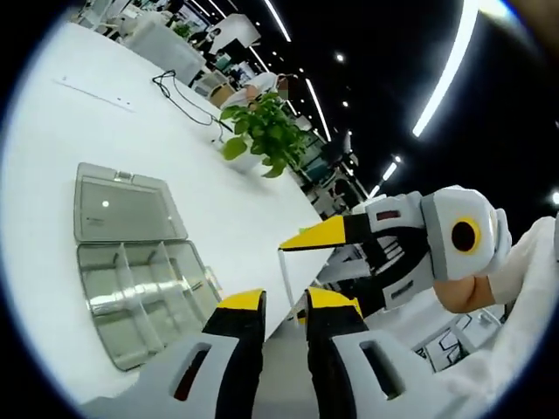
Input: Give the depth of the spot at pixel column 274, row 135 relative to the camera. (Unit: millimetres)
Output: 574 millimetres
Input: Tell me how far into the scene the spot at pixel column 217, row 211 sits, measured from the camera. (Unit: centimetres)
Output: 40.5 centimetres
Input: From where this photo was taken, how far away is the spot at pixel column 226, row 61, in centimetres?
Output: 268.6 centimetres
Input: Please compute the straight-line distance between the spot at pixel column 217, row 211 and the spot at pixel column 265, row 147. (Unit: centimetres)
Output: 31.0 centimetres
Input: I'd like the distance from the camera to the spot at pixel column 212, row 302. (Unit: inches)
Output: 7.7 inches
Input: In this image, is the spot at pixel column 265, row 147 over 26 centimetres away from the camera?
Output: Yes
